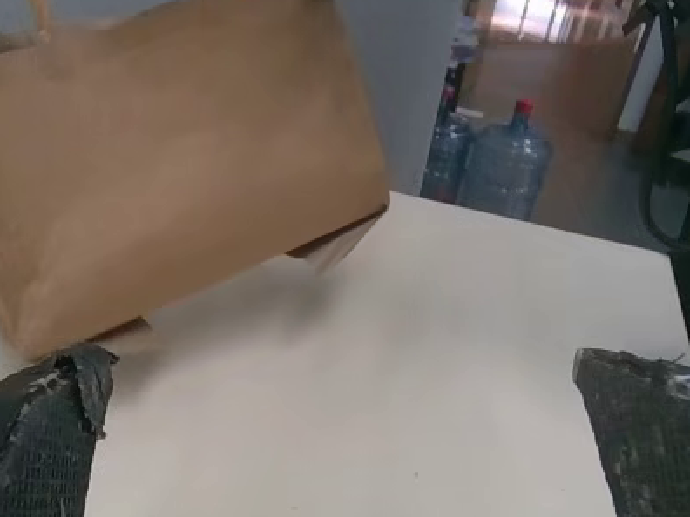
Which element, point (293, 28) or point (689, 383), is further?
point (293, 28)

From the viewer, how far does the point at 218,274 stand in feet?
1.039

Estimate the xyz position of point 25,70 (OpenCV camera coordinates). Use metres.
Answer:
(-0.126, -0.074, 0.265)

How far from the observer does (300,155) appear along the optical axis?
0.327 metres

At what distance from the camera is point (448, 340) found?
405 millimetres

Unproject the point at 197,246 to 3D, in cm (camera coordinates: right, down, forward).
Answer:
(-6.6, -0.5, 30.4)

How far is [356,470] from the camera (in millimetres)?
304

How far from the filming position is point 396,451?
0.319m

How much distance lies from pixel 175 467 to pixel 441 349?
17.2 cm

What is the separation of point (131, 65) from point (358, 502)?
0.208 m

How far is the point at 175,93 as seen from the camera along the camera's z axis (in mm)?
295

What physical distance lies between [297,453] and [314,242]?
10.8 centimetres

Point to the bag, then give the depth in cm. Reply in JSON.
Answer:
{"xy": [150, 152], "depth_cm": 29.1}

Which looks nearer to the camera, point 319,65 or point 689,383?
point 689,383

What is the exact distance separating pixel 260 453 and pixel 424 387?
0.332ft

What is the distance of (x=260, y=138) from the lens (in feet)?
1.034

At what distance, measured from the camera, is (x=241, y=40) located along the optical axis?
0.308 meters
